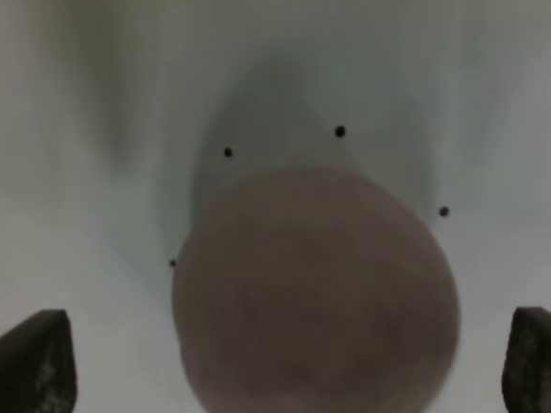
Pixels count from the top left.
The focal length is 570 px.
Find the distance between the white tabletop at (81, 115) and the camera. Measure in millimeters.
The camera is 144 millimeters from the white tabletop at (81, 115).
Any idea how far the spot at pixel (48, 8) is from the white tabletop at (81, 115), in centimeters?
That's roughly 2.6 centimeters.
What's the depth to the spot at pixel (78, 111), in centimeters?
It's about 14.4 centimeters away.
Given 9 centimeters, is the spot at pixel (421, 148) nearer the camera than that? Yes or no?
no
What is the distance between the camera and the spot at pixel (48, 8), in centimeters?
Approximately 13.9 centimeters.
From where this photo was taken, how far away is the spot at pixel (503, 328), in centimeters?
Its depth is about 15.8 centimeters.
